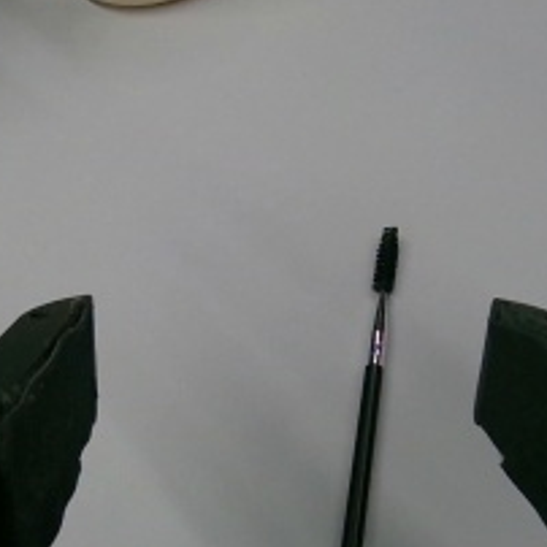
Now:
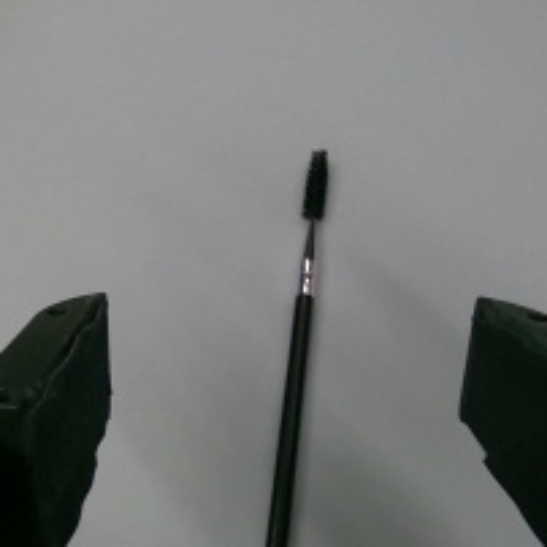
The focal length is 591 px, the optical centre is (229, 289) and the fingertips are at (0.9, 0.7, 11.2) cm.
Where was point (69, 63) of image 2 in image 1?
[153, 129]
